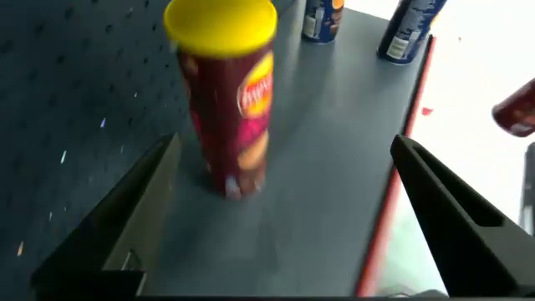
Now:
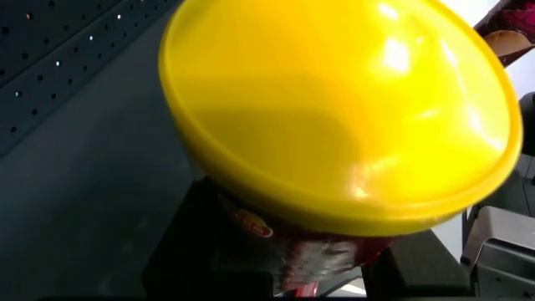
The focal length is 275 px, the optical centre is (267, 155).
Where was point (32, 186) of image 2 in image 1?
[173, 182]
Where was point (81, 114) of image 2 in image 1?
hidden
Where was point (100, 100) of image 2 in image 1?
hidden
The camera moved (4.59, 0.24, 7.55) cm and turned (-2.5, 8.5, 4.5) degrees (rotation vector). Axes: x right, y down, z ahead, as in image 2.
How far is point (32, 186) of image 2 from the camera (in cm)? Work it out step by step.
Match in image 1: (173, 182)
Lens distortion: small
Without the rotation = (173, 182) rotated by (2.5, -8.5, -4.5) degrees = (127, 181)
Disparity in x = 127 - 32 = 95 px
Pixels from centre = 127 - 267 = -140 px
Depth = (focal length * move right - pixels from centre * move ahead) / disparity = (275 * 4.59 - (-140) * 7.55) / 95 = (1262.25 - (-1057)) / 95 = 2319.25 / 95 = 24.4 cm
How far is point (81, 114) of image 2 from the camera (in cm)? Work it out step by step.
Match in image 1: hidden, so can't triangulate
Depth by eye ~ 27.8 cm
